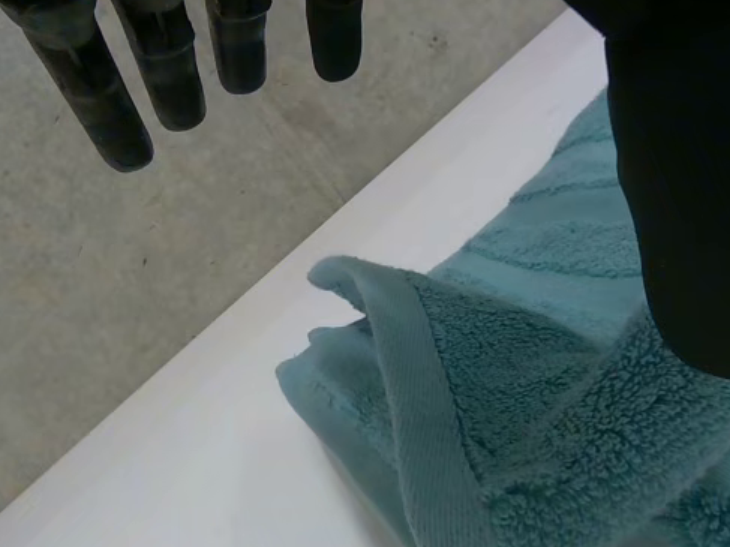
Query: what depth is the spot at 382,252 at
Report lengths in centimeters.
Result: Roughly 54.5 cm from the viewpoint.
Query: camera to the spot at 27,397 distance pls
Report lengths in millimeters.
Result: Depth: 612 mm.
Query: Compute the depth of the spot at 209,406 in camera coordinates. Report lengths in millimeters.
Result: It's 507 mm away.
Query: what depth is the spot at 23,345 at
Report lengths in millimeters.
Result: 604 mm.
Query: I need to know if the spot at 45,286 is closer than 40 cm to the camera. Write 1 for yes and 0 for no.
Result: 0
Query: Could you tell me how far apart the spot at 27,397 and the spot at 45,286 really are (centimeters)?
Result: Approximately 12.2 cm.
